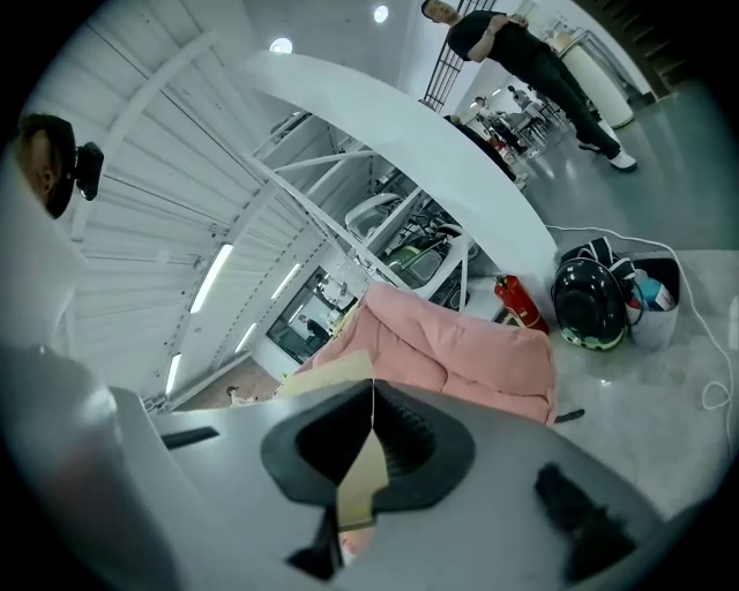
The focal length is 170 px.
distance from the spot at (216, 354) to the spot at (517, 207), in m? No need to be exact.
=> 6.78 m
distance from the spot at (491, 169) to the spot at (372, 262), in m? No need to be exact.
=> 0.73 m
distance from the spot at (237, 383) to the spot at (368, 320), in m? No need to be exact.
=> 6.03 m
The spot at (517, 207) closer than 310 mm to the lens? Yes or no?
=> No
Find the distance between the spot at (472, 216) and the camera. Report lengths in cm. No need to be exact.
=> 71 cm
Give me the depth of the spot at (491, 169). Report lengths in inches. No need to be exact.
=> 24 in
